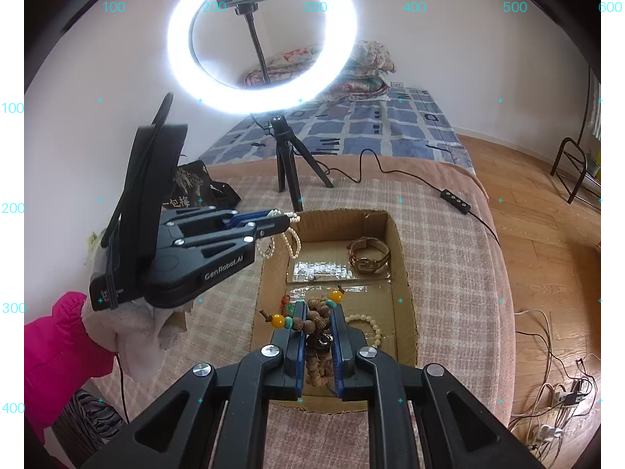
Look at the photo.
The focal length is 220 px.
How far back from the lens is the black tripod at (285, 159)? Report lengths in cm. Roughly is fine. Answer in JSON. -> {"estimate_cm": 35}
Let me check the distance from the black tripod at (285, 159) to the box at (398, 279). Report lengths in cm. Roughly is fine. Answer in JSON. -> {"estimate_cm": 26}
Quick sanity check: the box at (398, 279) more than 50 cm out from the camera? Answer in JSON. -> {"estimate": false}
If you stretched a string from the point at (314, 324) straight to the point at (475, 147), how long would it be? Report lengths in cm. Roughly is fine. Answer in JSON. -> {"estimate_cm": 164}
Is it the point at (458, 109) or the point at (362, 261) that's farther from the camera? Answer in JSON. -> {"estimate": "point at (458, 109)"}
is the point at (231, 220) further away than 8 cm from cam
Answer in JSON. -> {"estimate": true}
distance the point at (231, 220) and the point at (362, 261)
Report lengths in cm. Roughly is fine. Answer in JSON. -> {"estimate_cm": 19}
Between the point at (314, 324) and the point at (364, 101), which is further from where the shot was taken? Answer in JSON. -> {"estimate": "point at (364, 101)"}
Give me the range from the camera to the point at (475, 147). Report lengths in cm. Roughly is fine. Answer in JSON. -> {"estimate_cm": 108}
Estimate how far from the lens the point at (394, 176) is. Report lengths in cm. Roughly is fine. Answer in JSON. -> {"estimate_cm": 45}
